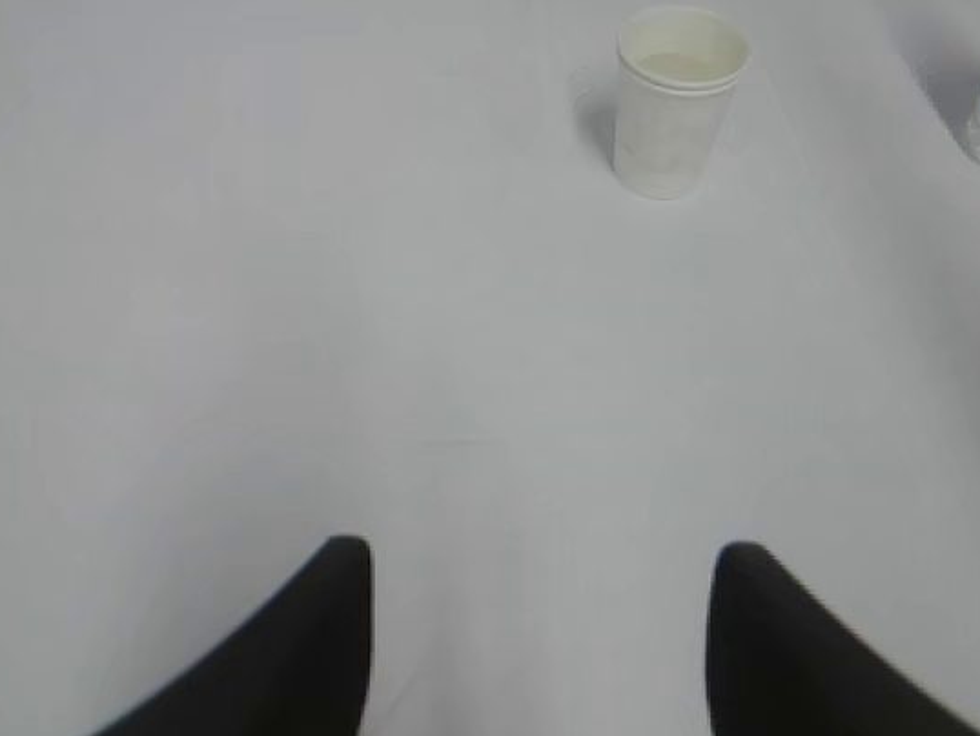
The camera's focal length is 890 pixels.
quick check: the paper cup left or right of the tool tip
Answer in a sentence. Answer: I'd say right.
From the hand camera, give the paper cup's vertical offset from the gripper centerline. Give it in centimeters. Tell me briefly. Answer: Estimate: 4.3 cm up.
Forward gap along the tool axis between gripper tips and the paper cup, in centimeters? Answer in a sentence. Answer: That'd be 42.8 cm.
